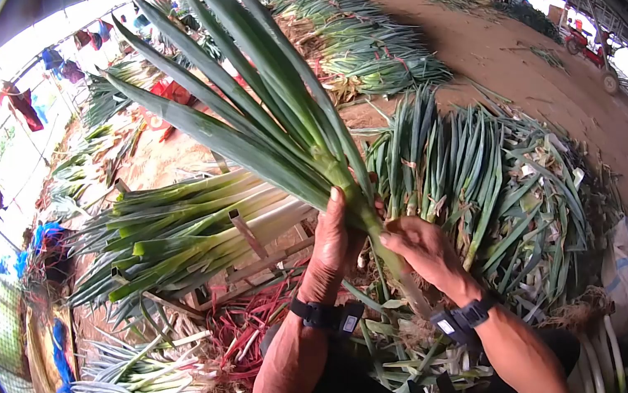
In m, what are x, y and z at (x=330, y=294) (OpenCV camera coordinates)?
(0.021, 0.139, 0.342)

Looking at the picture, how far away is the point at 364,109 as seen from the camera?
1.386 m

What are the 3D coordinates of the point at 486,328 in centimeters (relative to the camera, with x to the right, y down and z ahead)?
(22.1, 17.7, 24.3)

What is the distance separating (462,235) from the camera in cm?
77.3

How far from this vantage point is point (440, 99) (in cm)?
143.9

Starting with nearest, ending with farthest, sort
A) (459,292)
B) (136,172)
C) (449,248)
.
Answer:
(459,292)
(449,248)
(136,172)

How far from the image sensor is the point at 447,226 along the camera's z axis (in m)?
0.793

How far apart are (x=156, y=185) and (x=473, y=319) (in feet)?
5.087

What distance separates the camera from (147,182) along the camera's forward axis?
1.318 m

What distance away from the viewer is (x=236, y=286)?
35.81 inches

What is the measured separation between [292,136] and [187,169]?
3.919 feet

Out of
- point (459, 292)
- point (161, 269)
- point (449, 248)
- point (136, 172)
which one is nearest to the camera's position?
point (459, 292)

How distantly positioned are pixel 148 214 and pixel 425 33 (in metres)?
2.938

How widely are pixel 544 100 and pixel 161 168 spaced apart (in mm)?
3027

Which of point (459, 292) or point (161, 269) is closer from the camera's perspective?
point (459, 292)

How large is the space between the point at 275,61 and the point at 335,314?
0.359 meters

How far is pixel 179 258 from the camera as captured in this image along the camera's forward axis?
0.568 m

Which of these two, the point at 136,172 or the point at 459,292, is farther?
the point at 136,172

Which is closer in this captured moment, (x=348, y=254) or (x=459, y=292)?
(x=459, y=292)

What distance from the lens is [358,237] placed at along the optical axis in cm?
36.4

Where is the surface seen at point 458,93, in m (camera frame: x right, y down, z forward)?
(1.003, -0.733, 1.480)

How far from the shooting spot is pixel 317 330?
0.320m

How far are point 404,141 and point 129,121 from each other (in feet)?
7.036
